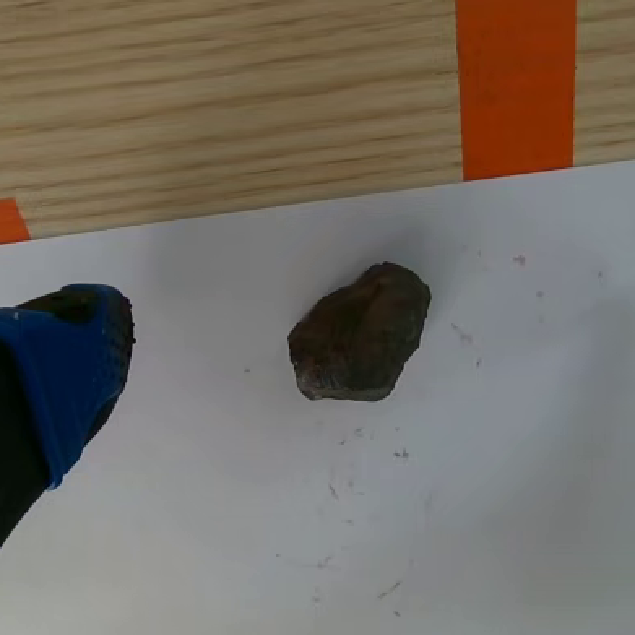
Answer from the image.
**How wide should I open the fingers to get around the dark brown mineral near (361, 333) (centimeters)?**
Approximately 2.1 cm

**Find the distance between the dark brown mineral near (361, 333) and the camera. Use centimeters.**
Approximately 11.0 cm

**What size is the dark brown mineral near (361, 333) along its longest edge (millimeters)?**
Approximately 30 mm

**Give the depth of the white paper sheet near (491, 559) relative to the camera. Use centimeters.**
Approximately 15.5 cm

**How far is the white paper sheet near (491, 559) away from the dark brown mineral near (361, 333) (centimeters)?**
Approximately 8.0 cm

